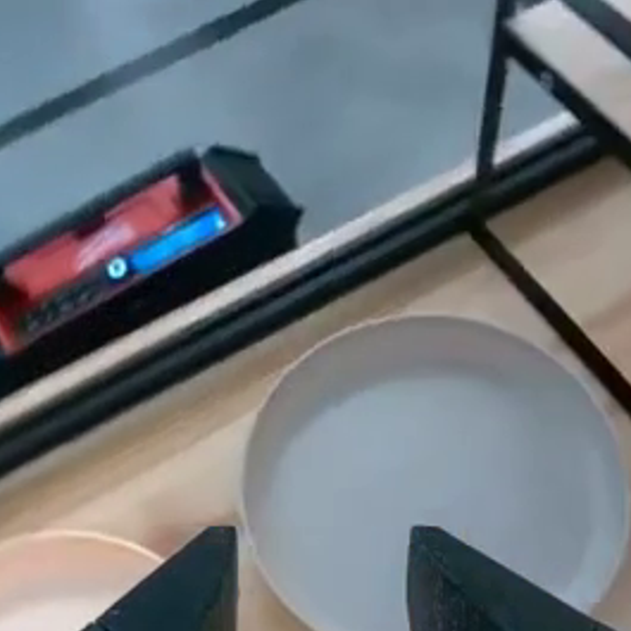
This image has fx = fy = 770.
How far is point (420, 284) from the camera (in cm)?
44.7
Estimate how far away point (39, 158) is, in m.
1.764
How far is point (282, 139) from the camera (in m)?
1.689
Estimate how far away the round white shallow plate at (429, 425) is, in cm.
38.0
